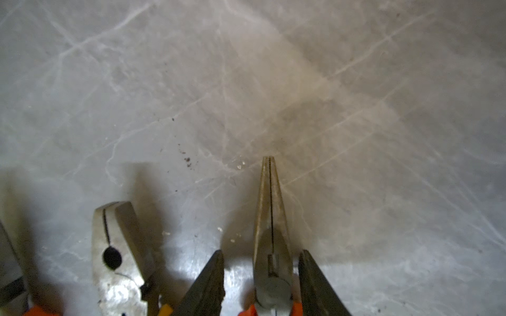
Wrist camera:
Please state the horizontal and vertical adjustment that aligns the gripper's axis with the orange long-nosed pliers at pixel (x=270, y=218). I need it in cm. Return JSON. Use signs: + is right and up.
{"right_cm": 0.5, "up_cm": 3.0}
